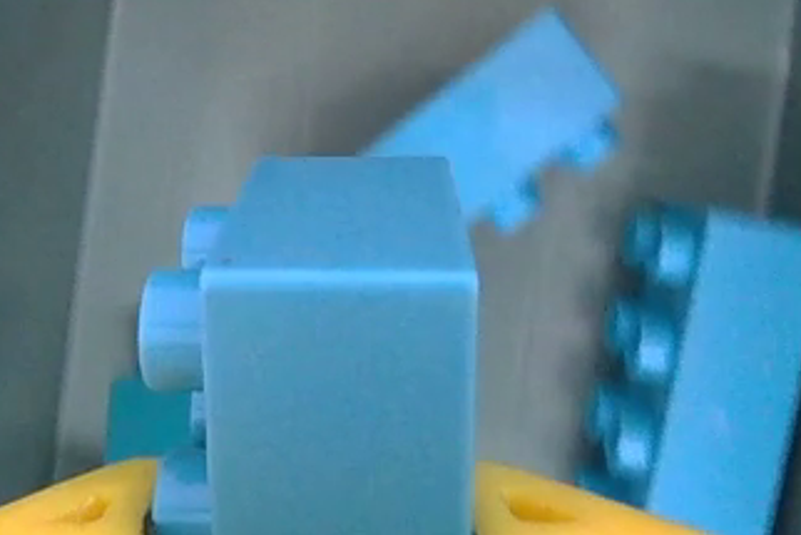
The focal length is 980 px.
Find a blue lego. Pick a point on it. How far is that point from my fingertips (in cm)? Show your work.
Where the fingertips would meet: pixel (309, 514), depth ≈ 9.3 cm
Blue lego: pixel (533, 103), depth ≈ 15.3 cm
Ahead = object depth - fingertip depth = 15.3 - 9.3 = 6.0 cm
Right of the fingertips ≈ 3.5 cm
Down from the fingertips ≈ -4.2 cm
Straight-line distance = sqrt(ahead^2 + right^2 + down^2) = sqrt(6.0^2 + 3.5^2 + (-4.2)^2) = 8.1 cm
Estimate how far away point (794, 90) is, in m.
0.177
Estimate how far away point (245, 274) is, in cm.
6.5
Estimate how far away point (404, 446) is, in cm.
6.7
